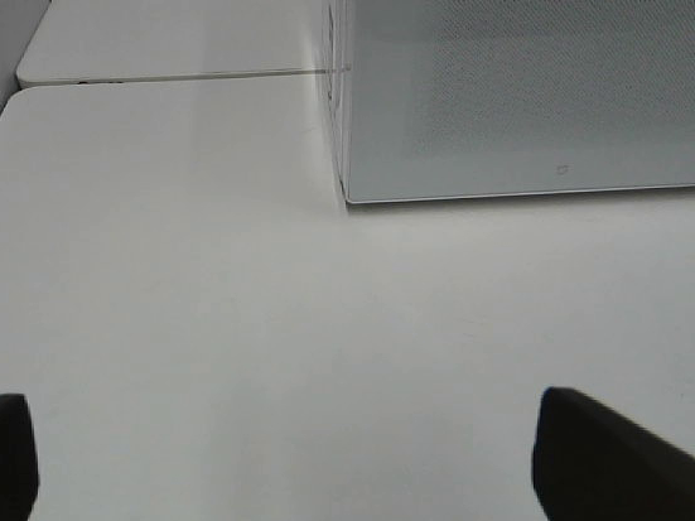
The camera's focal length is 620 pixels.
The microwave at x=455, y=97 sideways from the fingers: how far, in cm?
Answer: right 12.6 cm
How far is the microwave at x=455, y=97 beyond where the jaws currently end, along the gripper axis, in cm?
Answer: 36.5 cm
